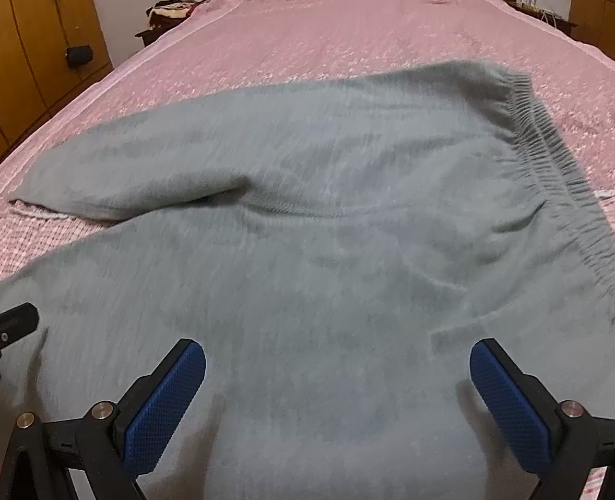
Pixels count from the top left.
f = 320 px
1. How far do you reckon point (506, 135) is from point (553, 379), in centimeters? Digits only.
20
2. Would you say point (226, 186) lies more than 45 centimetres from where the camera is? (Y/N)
N
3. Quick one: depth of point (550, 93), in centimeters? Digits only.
27
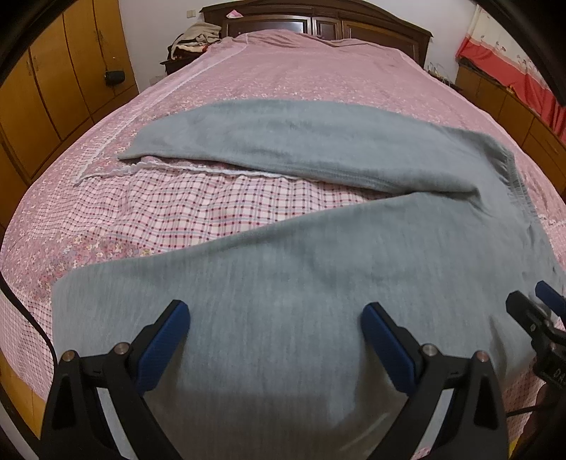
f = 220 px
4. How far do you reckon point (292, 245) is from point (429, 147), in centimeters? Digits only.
25
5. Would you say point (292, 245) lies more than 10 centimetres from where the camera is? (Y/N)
Y
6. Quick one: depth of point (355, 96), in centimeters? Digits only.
32
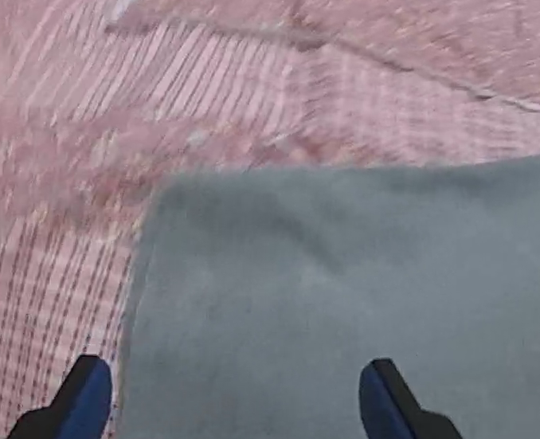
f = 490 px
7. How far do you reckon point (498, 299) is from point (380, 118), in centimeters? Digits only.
11
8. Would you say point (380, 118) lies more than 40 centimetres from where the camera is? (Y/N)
N
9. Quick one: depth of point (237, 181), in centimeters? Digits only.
22
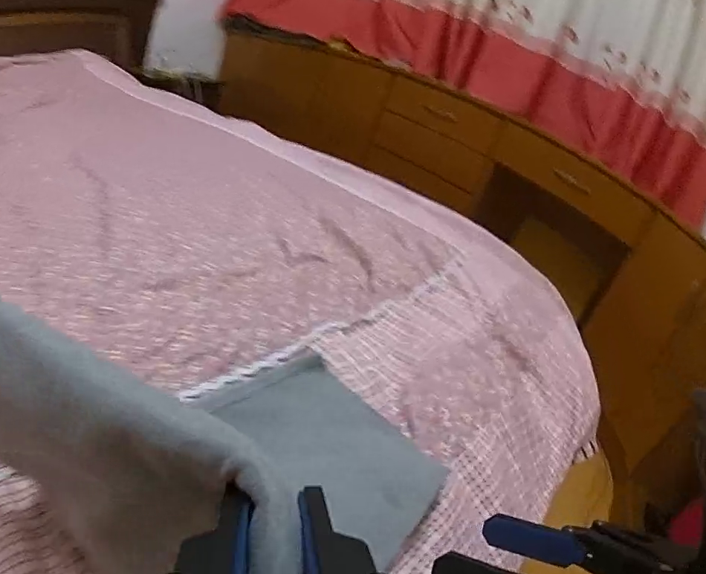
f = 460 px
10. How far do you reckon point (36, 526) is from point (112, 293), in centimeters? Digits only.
21
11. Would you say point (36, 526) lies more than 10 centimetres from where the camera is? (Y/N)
Y
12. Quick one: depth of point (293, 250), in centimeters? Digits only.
50
